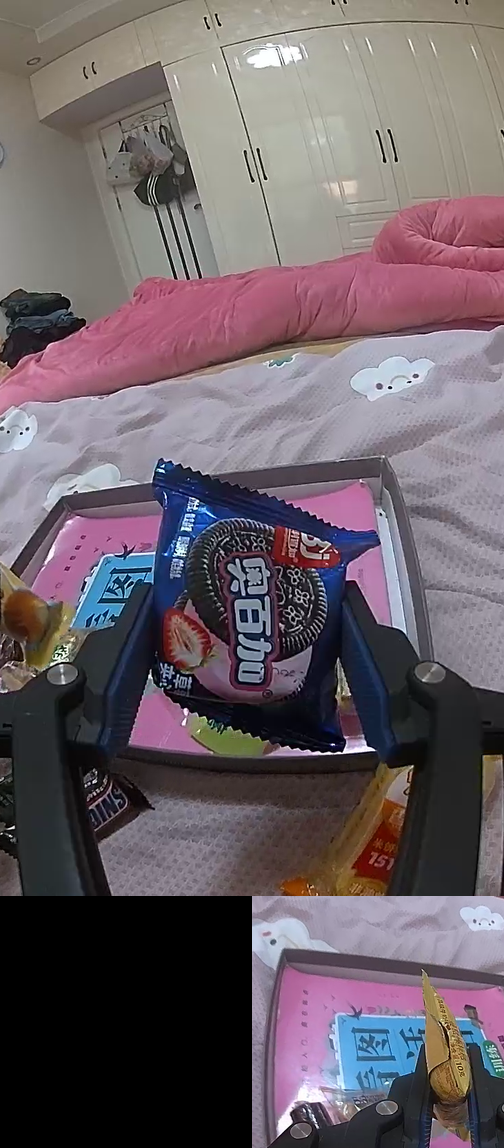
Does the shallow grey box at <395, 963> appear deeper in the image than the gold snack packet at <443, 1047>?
yep
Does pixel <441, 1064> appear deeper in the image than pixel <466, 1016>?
nope
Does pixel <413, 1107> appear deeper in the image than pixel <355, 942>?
nope
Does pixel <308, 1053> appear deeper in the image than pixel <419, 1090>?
yep
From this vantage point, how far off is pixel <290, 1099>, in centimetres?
Close to 21.5 centimetres.
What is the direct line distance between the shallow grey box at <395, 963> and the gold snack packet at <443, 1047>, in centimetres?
Straight line: 23.2 centimetres.
